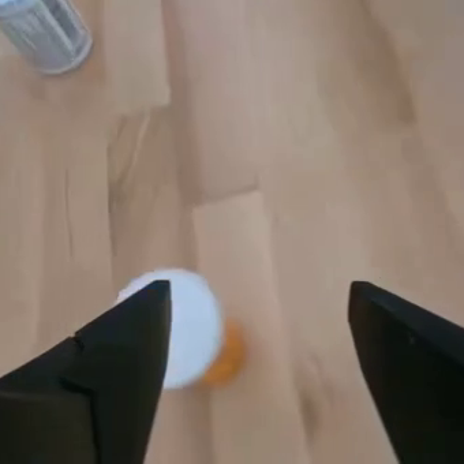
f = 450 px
After the wrist spins the camera half a turn around its viewing axis, where would the white-capped white bottle at pixel 25,0 be relative to the white cap at pixel 197,325: left or right?
(1) right
(2) left
1
If the photo were cut along a vertical line running between the white-capped white bottle at pixel 25,0 and the white cap at pixel 197,325, which piece would hold the white cap at pixel 197,325, the left or right one?
(1) left
(2) right
2
Suppose someone stood far beyond both objects, looking straight back toward the camera. Which would be farther from them, the white cap at pixel 197,325 or the white-capped white bottle at pixel 25,0?
(1) the white cap
(2) the white-capped white bottle
1
Comparing closeness to the camera, which of these claims is accurate: the white-capped white bottle at pixel 25,0 is nearer or the white cap at pixel 197,325 is nearer?
(1) the white-capped white bottle is nearer
(2) the white cap is nearer
2
After rotating the image 180 degrees, would the white-capped white bottle at pixel 25,0 be shown higher than the white cap at pixel 197,325?
(1) no
(2) yes
1
